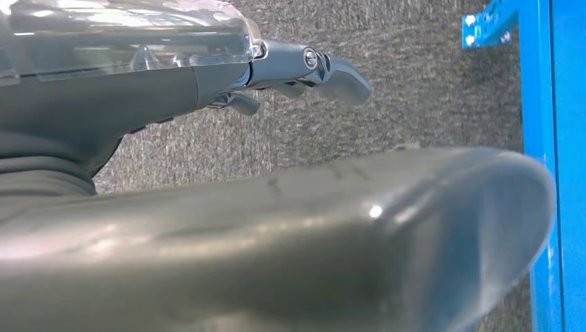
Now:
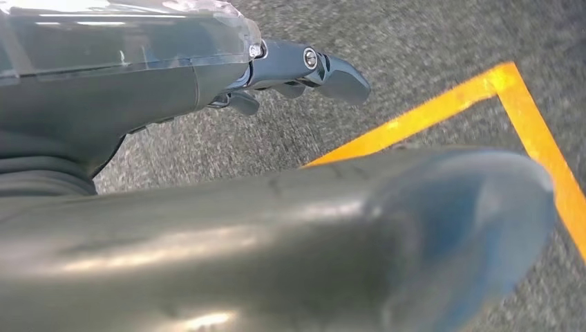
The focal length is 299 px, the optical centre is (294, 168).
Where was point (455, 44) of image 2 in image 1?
[378, 53]
